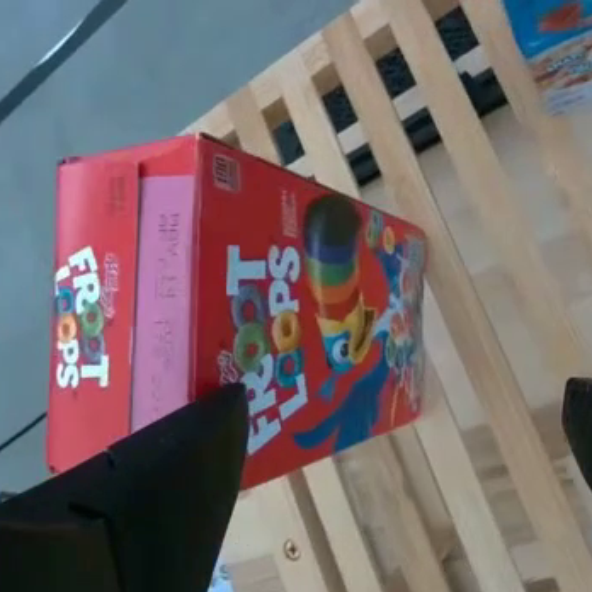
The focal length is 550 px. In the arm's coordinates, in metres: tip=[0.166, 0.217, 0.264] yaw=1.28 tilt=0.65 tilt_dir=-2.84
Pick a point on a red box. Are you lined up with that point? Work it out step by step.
Red box: pixel (237, 332)
Where the gripper would land if it went straight down: (491, 409)
Error right in the image ≈ -0.032 m
Error up in the image ≈ 0.015 m
Image right, in the arm's axes = (cos(yaw), sin(yaw)) = (cos(1.28), sin(1.28)) = (0.287, 0.958)
Image up, in the arm's axes = (-sin(yaw), cos(yaw)) = (-0.958, 0.287)
Move = error right × image right + error up × image up = -0.032 × (0.287, 0.958) + 0.015 × (-0.958, 0.287) = (-0.024, -0.026) m
New position = tip + move = (0.166, 0.217) + (-0.024, -0.026) = (0.142, 0.191) m
Length of the move = √((-0.024)² + (-0.026)²) = 0.035 m
Lined up (within 0.02 m)? 0.035 ≥ 0.02, so no
